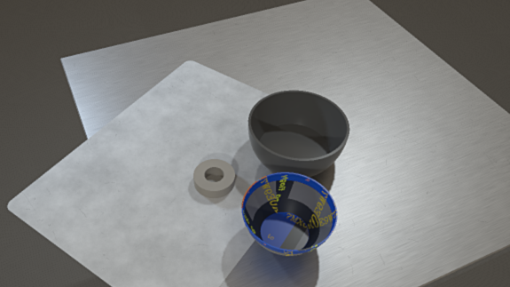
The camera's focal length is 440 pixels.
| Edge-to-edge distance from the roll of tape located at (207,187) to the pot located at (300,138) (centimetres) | 4.4 |
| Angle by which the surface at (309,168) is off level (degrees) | 81 |
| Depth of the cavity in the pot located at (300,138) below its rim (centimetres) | 6.2 |
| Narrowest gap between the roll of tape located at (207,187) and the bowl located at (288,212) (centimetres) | 5.9 |
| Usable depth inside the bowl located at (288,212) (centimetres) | 6.0 |
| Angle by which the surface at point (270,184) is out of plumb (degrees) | 19 |
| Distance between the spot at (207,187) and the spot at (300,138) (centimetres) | 20.2 |
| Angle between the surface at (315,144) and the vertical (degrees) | 90 |
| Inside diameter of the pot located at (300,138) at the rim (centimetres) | 15.6 |
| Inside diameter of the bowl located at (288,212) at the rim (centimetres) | 13.0 |
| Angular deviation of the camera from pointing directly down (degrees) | 44 |
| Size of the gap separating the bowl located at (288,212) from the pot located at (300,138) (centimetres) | 2.4 |
